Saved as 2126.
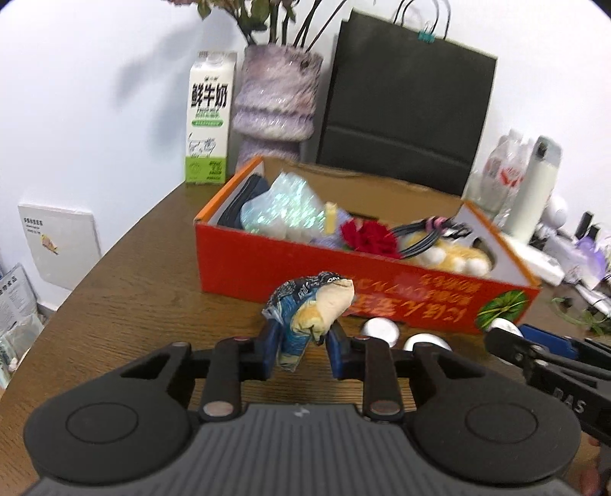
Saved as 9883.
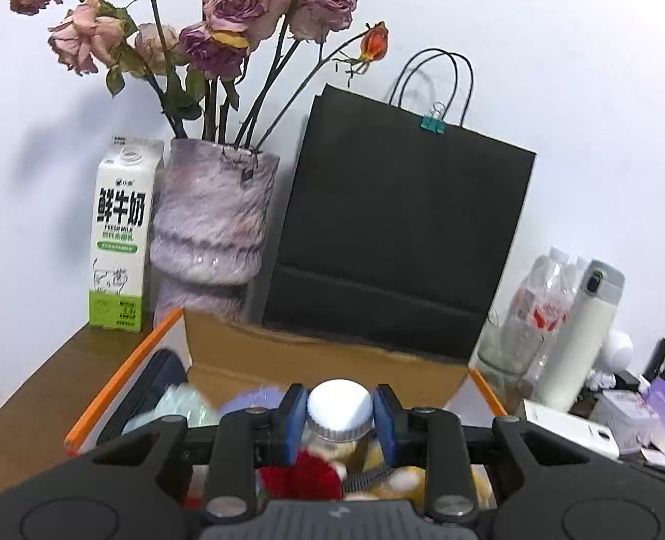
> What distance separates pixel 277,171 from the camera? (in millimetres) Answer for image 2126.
about 405 millimeters
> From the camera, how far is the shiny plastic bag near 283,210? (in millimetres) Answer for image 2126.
about 206 millimeters
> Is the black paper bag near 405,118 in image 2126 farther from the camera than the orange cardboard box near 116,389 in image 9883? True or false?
true
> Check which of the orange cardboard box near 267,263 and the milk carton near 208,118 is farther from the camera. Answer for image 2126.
the milk carton
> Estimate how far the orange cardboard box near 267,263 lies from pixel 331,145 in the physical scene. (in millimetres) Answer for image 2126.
about 270 millimeters
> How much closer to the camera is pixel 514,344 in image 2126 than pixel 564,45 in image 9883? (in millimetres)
316 millimeters
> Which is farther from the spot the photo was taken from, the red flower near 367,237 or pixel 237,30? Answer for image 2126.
pixel 237,30
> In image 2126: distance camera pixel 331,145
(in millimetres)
about 411 millimeters
